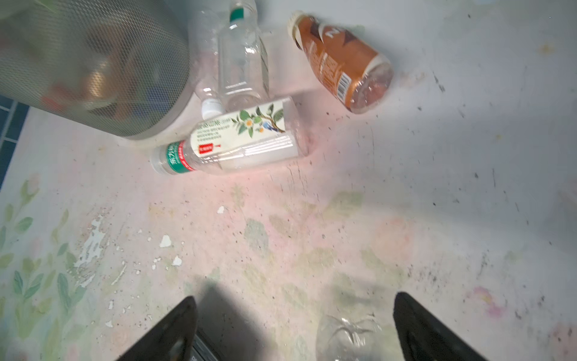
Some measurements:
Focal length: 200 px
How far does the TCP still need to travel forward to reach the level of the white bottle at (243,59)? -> 24.1 cm or so.
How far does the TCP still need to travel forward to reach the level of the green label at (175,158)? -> 19.1 cm or so.
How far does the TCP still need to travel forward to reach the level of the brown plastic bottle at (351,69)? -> 17.2 cm or so.
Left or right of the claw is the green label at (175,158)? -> The green label at (175,158)? left.
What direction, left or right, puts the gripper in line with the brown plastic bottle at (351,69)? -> Confirmed: right.
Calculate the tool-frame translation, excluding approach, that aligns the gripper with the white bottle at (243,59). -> The gripper should go 6.0 cm left and 10.9 cm up.
